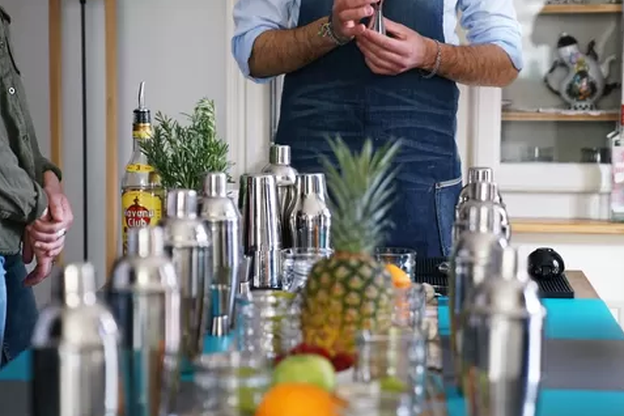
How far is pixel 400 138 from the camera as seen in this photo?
7.90ft

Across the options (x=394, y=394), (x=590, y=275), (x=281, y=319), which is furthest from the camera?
(x=590, y=275)

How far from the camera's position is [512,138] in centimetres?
312

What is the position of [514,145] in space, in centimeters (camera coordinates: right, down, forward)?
(59, -18, 312)

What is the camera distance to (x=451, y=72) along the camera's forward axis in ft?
7.79

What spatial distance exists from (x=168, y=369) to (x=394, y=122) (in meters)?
1.54

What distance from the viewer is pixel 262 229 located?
170 centimetres

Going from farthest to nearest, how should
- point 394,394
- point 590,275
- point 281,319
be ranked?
point 590,275, point 281,319, point 394,394

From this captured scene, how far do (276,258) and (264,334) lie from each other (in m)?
0.51

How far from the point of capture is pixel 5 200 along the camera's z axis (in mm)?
1856

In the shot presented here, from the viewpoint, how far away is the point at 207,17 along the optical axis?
317 cm

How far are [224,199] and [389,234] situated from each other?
95 cm

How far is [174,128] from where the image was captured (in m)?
1.87

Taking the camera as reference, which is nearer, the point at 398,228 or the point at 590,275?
the point at 398,228

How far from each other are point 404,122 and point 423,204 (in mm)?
190

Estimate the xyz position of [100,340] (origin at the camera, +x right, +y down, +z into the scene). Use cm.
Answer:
(-14, 9, 74)

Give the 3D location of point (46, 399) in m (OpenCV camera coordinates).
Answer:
(-0.18, 0.13, 0.74)

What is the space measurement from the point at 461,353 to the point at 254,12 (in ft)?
5.07

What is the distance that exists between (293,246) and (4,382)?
0.71 metres

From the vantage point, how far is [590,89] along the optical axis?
308 cm

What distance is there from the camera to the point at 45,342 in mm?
741

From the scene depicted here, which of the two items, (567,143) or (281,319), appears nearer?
(281,319)

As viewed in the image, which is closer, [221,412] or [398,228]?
[221,412]
